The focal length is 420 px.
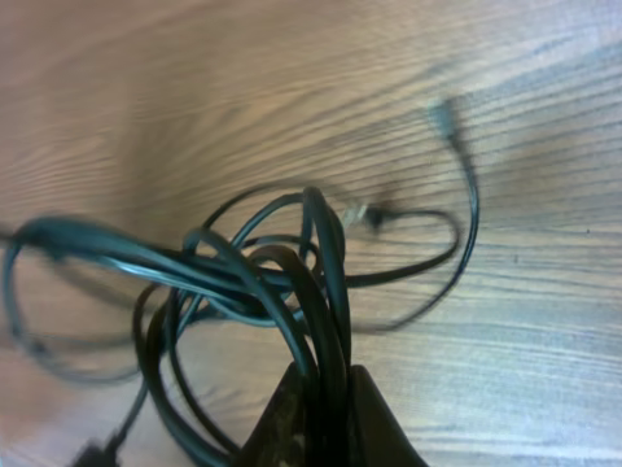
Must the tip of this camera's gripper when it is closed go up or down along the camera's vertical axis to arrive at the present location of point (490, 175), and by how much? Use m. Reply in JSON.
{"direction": "up", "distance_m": 0.075}

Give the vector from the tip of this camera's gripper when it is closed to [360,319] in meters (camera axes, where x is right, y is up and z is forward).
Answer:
(0.037, -0.040, 0.267)

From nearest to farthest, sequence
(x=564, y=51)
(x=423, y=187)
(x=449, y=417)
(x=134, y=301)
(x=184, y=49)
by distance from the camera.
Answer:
(x=564, y=51), (x=423, y=187), (x=449, y=417), (x=184, y=49), (x=134, y=301)

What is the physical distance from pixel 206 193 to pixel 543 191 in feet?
0.965

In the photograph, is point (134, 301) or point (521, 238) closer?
point (521, 238)

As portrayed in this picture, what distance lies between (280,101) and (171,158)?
139mm

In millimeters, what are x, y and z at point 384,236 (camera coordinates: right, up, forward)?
(59, -3, 334)

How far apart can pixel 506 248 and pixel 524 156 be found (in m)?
0.065

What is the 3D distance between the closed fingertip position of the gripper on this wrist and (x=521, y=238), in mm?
237

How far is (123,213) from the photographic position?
1.577ft

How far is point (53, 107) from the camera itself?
1.635 ft

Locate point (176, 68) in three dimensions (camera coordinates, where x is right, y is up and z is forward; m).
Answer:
(-0.124, 0.154, 0.399)

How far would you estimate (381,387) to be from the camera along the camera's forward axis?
366 mm

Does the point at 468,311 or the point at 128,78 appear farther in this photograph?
the point at 128,78

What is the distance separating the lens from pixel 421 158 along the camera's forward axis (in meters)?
0.306

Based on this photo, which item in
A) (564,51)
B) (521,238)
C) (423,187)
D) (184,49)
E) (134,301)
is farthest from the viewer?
(134,301)

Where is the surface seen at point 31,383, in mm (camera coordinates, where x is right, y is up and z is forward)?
(-425, -229, 671)

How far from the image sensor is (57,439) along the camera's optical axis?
672 mm

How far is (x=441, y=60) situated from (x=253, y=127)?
0.550 feet

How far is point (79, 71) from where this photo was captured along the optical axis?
46.5cm

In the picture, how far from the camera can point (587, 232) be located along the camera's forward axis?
263 mm

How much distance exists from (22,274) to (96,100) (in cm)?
30.3

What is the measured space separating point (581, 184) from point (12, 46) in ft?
1.997

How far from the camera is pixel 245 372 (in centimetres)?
44.3

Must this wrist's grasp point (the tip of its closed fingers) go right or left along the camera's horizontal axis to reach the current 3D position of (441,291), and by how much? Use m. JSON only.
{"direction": "right", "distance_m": 0.095}

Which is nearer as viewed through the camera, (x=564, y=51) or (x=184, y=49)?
(x=564, y=51)

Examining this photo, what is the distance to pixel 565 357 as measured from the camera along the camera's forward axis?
0.937 ft
